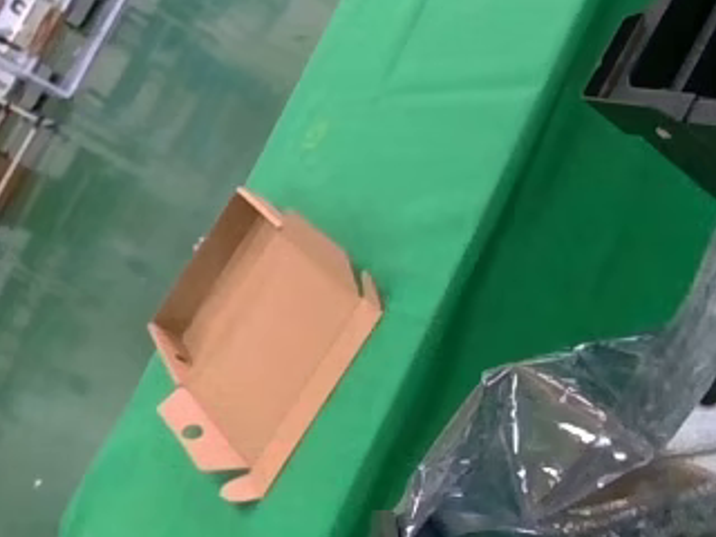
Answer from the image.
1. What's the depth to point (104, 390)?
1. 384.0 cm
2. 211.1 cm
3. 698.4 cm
1
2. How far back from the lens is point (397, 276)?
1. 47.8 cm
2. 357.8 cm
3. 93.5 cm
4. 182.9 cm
3
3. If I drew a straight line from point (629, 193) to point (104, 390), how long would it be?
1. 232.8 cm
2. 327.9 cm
2
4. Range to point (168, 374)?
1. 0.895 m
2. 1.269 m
2
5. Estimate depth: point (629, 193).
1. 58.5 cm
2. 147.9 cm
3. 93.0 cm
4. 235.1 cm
3
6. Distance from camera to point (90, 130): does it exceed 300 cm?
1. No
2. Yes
2
